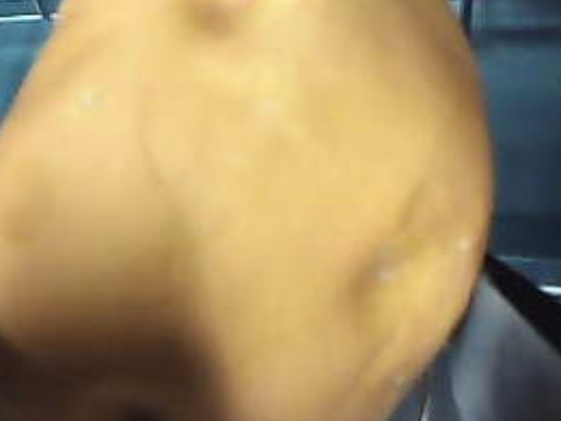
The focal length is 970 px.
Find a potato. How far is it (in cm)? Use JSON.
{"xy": [229, 201], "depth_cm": 9.7}
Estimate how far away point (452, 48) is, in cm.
11.0
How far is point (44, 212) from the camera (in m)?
0.100
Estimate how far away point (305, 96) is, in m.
0.098
